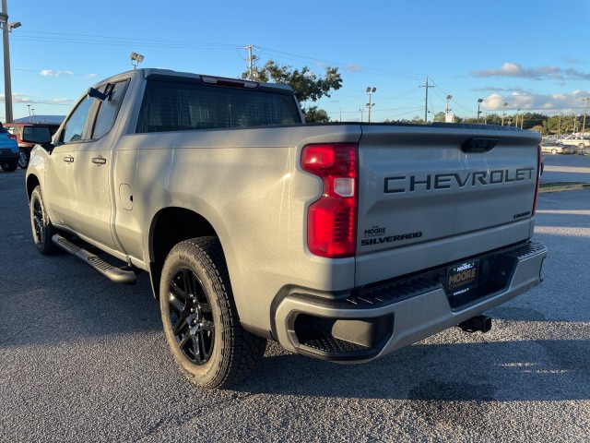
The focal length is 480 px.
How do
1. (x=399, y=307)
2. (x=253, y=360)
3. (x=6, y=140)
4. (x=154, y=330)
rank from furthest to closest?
(x=6, y=140), (x=154, y=330), (x=253, y=360), (x=399, y=307)

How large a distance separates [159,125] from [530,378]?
3310 millimetres

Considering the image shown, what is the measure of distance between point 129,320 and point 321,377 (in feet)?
5.95

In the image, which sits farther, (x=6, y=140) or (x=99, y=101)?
(x=6, y=140)

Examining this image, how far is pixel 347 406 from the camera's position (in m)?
2.80

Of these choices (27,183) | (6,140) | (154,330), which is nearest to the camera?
(154,330)

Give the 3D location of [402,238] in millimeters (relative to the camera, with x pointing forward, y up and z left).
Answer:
(2406, -86, -544)

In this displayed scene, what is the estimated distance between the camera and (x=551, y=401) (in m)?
2.85

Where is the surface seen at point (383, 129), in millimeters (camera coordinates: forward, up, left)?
(2229, 430, -413)

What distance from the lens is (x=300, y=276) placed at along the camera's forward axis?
88.4 inches

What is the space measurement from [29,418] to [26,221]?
6997 mm

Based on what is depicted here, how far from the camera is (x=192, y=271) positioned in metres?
2.95

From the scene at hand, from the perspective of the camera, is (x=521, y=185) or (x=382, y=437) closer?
(x=382, y=437)

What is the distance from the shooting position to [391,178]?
89.6 inches

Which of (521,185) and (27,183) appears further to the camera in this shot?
(27,183)

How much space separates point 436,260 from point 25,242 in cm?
634

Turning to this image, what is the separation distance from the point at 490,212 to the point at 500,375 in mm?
1104

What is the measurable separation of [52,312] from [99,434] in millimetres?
2015

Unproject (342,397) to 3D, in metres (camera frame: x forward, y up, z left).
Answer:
(2.90, -1.07, -0.29)

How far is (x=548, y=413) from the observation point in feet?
8.95

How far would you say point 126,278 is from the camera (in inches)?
145

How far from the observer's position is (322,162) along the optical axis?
7.06 ft

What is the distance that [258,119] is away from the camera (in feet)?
14.8
